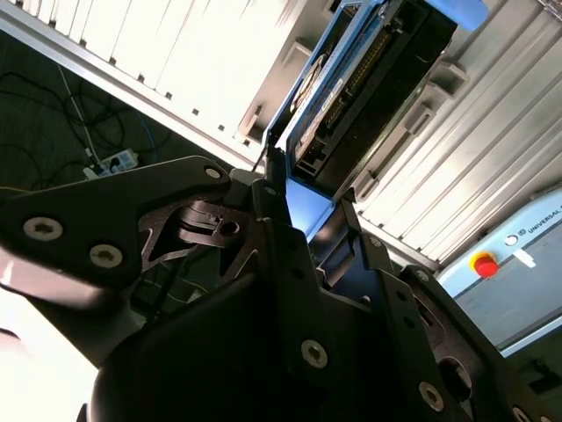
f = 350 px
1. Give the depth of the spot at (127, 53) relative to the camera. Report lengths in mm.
roughly 437 millimetres
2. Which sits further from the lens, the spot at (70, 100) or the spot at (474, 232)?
the spot at (70, 100)
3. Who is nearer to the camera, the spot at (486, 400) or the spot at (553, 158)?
the spot at (486, 400)
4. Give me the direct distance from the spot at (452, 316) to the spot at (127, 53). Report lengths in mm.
roughly 472 millimetres
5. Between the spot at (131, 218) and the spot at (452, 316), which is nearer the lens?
the spot at (131, 218)
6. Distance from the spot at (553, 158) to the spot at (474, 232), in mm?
roughly 143 millimetres
